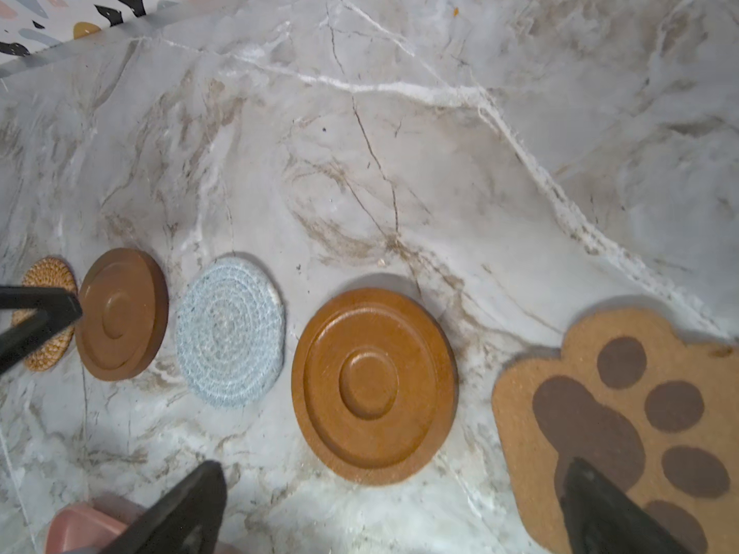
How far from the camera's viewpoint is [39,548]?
1.143ft

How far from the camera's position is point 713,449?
0.14 metres

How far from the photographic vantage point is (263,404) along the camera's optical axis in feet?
0.84

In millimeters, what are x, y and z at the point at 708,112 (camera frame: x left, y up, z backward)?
(-168, 76, -160)

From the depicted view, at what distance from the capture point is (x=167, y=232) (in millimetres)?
319

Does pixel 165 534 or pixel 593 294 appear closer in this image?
pixel 165 534

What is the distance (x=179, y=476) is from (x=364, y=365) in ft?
0.60

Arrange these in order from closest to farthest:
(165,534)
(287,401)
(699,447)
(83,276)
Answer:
(165,534) < (699,447) < (287,401) < (83,276)

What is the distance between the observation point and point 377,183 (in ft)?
0.77

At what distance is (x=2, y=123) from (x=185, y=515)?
62.0 centimetres

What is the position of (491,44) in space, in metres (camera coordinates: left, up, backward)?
(-0.076, 0.134, -0.211)

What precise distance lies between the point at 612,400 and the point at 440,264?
11.0 cm

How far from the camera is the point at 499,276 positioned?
0.20 meters

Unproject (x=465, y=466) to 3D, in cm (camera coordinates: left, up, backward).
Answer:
(-5.5, -10.0, -19.2)

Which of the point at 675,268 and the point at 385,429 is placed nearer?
the point at 675,268

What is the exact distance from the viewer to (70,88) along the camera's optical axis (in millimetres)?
415

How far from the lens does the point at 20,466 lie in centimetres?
37.5

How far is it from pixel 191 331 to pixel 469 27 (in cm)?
28.5

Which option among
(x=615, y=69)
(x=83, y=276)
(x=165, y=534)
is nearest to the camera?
(x=165, y=534)

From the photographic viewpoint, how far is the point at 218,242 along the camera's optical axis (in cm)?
29.2

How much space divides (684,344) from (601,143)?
103 mm

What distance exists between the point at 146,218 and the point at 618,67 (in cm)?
37.4
